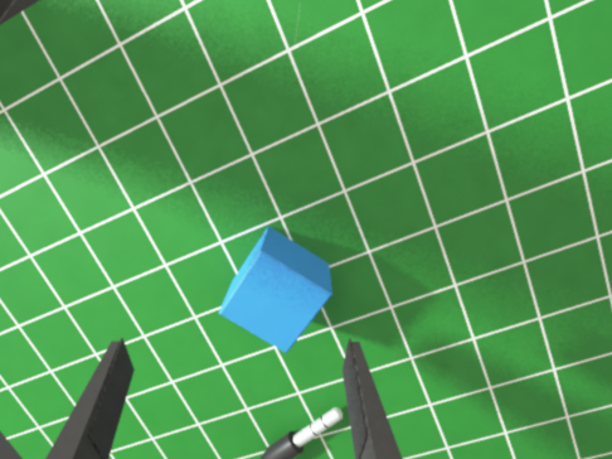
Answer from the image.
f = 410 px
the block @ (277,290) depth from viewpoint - 155 millimeters
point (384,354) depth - 200 millimeters
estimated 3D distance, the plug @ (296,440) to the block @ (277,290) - 99 millimeters
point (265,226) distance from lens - 181 millimeters
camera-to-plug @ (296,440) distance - 207 millimeters
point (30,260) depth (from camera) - 187 millimeters
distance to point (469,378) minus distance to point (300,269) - 45 millimeters
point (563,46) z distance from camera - 160 millimeters
